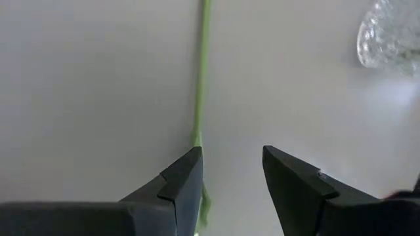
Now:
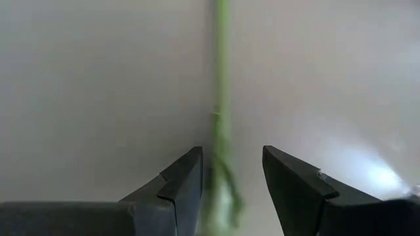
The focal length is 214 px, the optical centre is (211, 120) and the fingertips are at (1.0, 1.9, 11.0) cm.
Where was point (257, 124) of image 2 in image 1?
[227, 140]
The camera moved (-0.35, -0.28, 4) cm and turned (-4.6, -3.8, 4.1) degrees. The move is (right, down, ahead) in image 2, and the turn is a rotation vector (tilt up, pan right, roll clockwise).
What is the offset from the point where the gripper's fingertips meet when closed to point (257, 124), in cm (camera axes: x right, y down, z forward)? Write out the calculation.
Same point in image 1: (227, 140)
Lens distortion: small
With the camera's turn undone = (227, 140) rotated by (4.6, 3.8, -4.1) degrees = (242, 121)
Disparity in x = 242 - 257 = -15 px
Pixels from centre = 242 - 211 = 31 px
Depth = (focal length · move right - pixels from centre · move ahead) / disparity = (214 · (-0.35) - 31 · 4) / (-15) = (-74.9 - 124) / (-15) = -198.9 / (-15) = 13.3 cm
Right of the camera = (x - centre x) · depth / focal length = (257 - 211) · 13.3 / 214 = 2.9 cm
Down from the camera = (y - centre y) · depth / focal length = (124 - 120) · 13.3 / 214 = 0.2 cm
Offset = (right, down, depth) - fingertips = (2.9, 0.2, 13.3) - (1.0, 1.9, 11.0) = (1.9, -1.7, 2.3) cm
Would the fingertips close on that exact spot? no
